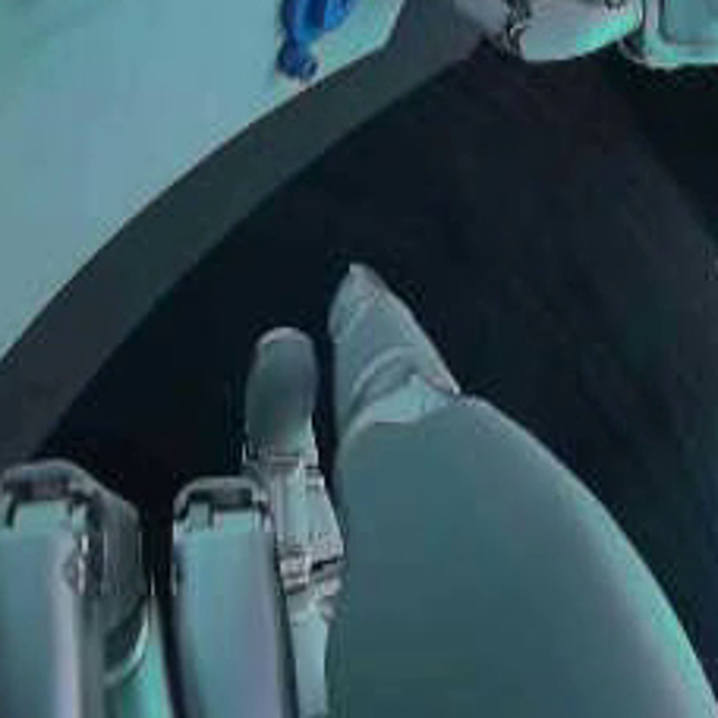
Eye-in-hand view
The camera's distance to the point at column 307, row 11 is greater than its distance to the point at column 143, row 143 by 1.2in.
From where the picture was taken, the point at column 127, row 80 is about 6.3in away.
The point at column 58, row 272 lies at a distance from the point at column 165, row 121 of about 3.1in.
